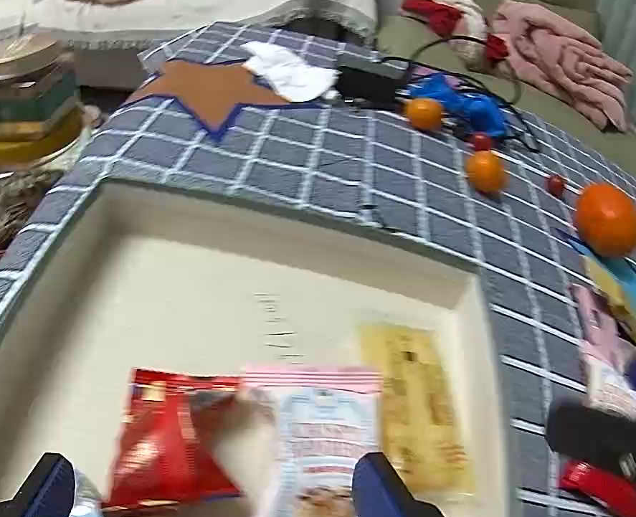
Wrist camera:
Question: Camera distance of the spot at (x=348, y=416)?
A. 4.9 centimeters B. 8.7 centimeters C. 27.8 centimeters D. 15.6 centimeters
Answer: D

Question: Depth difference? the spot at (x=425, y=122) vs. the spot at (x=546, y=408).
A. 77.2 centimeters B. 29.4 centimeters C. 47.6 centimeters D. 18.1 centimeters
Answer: D

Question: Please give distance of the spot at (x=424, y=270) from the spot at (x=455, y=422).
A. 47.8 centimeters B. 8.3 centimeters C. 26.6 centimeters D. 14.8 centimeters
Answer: B

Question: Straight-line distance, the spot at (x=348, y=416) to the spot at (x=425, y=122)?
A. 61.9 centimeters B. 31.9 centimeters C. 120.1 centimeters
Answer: B

